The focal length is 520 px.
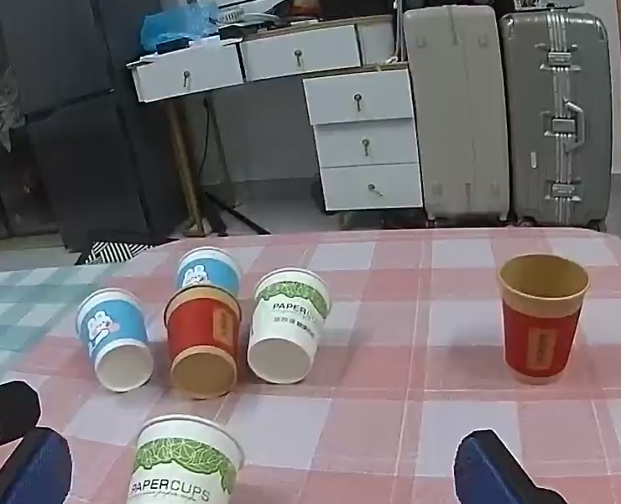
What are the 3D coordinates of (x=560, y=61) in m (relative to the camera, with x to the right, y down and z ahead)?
(0.792, -0.608, 1.408)

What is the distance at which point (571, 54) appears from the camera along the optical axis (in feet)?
4.558

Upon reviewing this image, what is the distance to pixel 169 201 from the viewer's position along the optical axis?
215.3 centimetres

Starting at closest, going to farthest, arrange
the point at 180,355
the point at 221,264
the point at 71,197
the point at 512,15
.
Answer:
1. the point at 180,355
2. the point at 221,264
3. the point at 512,15
4. the point at 71,197

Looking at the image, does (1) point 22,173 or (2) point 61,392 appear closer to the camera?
(2) point 61,392

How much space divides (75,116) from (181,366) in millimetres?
1840

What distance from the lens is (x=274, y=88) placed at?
2188 mm

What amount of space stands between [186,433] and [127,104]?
1.865 meters

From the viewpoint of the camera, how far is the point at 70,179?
2.036 metres

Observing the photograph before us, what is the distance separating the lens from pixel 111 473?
34.9 centimetres

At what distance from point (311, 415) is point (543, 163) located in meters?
1.459

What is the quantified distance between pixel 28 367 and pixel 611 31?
7.510 feet

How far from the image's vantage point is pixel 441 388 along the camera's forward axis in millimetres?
395

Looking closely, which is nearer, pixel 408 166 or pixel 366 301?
pixel 366 301

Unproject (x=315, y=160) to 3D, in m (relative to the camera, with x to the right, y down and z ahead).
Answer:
(0.024, -0.411, 2.297)

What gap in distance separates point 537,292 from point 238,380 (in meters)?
0.266

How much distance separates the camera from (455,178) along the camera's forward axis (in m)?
1.691

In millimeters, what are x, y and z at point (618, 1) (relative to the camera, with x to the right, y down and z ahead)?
(1308, -1073, 1693)

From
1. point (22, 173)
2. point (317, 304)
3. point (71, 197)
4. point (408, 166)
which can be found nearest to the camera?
point (317, 304)

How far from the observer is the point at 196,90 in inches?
68.55

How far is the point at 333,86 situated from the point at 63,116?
111.6cm

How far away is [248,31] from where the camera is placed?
1678 millimetres

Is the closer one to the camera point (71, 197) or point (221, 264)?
point (221, 264)
